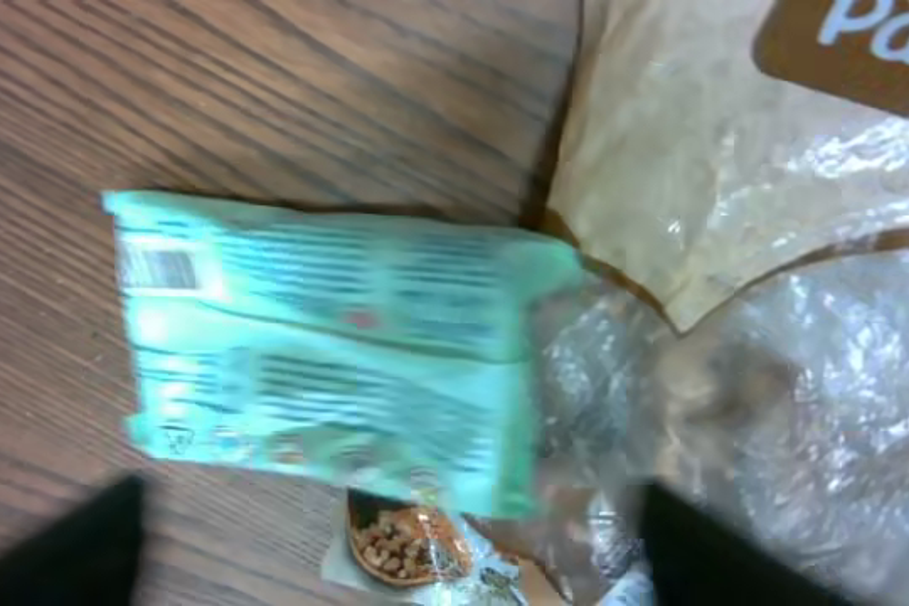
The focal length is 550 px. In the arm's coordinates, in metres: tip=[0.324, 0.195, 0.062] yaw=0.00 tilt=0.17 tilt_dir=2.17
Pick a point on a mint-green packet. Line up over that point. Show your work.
Mint-green packet: at (330, 327)
Going straight down, the gripper lands at: (422, 397)
Error right in the image ≈ -0.022 m
Error up in the image ≈ 0.016 m
Image right, in the arm's axes = (cos(yaw), sin(yaw)) = (cos(0.00), sin(0.00)) = (1.000, 0.000)
Image up, in the arm's axes = (-sin(yaw), cos(yaw)) = (0.000, 1.000)
Move = error right × image right + error up × image up = -0.022 × (1.000, 0.000) + 0.016 × (0.000, 1.000) = (-0.022, 0.016) m
New position = tip + move = (0.324, 0.195) + (-0.022, 0.016) = (0.302, 0.211) m
Distance to move = √((-0.022)² + 0.016²) = 0.027 m
Already lined up (within 0.02 m)? 0.027 ≥ 0.02, so no
